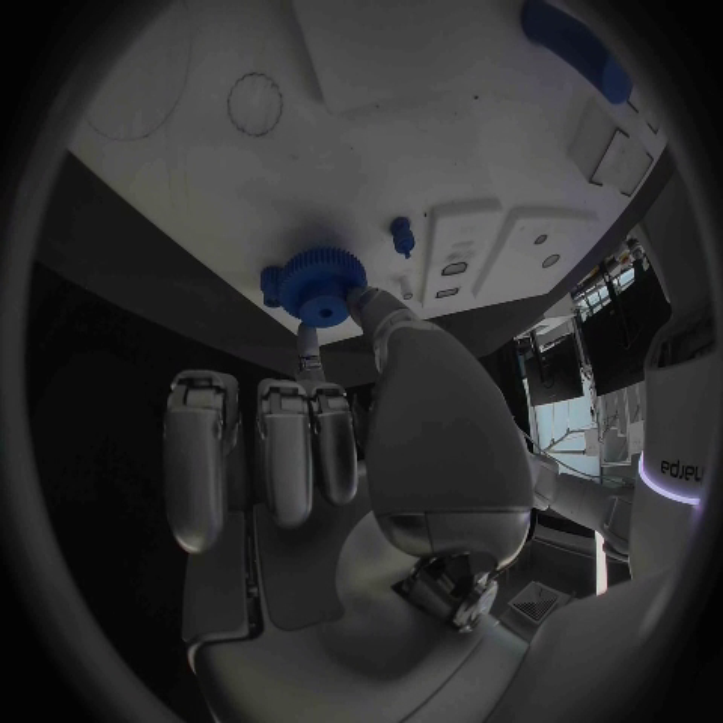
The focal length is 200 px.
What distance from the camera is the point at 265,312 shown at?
0.198 metres

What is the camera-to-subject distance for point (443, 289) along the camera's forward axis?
0.189 meters

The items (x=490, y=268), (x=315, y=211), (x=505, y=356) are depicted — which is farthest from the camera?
(x=505, y=356)

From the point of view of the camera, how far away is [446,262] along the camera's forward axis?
0.497 ft

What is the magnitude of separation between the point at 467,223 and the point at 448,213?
0.058ft

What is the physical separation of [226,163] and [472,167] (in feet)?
0.425

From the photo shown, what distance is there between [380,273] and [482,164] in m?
0.106

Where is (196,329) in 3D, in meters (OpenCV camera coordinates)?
(-0.189, -0.031, 0.193)

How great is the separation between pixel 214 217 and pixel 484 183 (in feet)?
0.535

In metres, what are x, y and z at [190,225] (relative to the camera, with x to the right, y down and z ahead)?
(-0.100, -0.065, 0.086)

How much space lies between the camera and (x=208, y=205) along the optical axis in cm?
8.1

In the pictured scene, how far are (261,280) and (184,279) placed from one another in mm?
70

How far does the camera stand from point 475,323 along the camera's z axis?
318 millimetres

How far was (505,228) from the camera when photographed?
0.121 m

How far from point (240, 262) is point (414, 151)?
0.414 ft

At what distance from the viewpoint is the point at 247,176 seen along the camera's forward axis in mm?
76

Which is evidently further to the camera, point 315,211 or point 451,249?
point 451,249

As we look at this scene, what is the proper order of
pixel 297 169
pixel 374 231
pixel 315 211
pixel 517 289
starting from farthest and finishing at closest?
pixel 517 289, pixel 374 231, pixel 315 211, pixel 297 169

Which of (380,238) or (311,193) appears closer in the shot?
(311,193)

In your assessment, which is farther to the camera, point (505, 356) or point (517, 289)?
point (505, 356)

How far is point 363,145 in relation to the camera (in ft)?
0.246

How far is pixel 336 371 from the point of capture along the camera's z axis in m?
0.467

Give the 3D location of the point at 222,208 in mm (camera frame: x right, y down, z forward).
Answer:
(-76, -69, 86)
